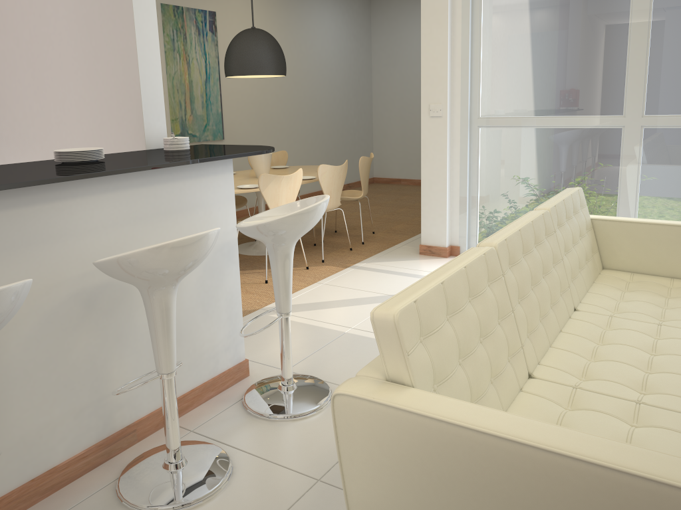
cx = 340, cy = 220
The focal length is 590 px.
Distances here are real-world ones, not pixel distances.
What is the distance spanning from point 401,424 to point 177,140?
2262 millimetres

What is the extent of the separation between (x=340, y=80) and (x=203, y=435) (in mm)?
7493

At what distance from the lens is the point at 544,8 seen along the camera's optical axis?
4.75 meters

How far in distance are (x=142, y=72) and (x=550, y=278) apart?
7.71ft

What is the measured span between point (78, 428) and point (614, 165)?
4179mm

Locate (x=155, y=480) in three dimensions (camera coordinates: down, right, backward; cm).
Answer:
(99, -70, -224)

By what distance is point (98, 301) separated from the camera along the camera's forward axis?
93.2 inches

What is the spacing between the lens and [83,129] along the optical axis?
354cm

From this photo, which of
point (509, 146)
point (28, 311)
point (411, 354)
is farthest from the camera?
point (509, 146)

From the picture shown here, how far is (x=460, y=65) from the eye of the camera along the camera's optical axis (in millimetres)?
5140

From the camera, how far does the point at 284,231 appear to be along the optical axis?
2.58 m

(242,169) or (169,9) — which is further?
(242,169)

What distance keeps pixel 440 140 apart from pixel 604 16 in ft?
5.25

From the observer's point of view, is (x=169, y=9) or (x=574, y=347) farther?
(x=169, y=9)

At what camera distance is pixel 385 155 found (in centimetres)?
1034

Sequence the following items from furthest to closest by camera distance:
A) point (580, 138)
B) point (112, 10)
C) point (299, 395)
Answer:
point (580, 138), point (112, 10), point (299, 395)

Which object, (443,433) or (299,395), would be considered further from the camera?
(299,395)

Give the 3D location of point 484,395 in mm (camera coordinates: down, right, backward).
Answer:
(534, 438, -1791)

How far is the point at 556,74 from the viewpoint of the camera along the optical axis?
4.79m

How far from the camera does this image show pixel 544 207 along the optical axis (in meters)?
2.80

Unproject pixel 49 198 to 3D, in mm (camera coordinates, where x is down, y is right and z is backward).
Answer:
(-79, -1066, -2158)

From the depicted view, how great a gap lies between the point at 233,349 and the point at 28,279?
161cm

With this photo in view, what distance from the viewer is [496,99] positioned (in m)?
5.09
